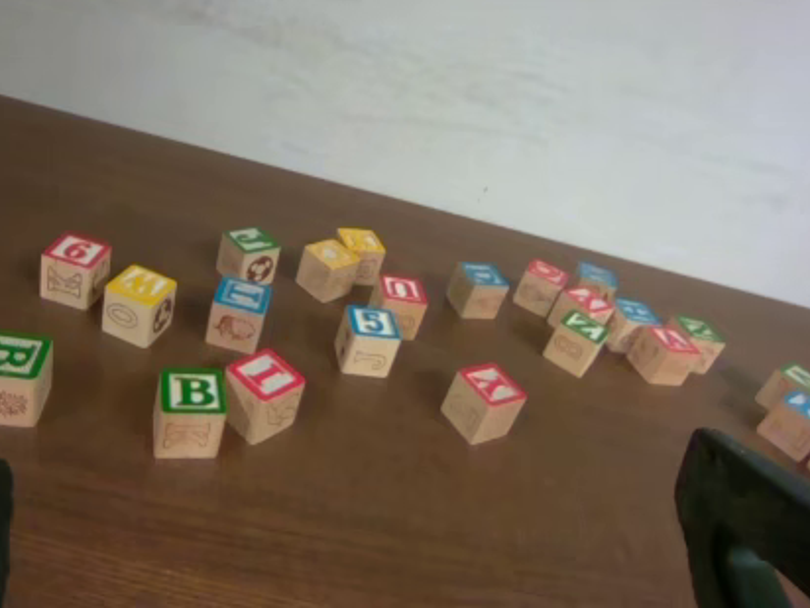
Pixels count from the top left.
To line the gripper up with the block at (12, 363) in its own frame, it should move 140 millimetres to the left and 97 millimetres down.
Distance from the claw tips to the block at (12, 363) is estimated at 237 millimetres.
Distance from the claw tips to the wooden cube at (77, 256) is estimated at 309 millimetres.
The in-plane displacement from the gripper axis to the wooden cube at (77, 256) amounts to 143 millimetres to the left and 91 millimetres down.
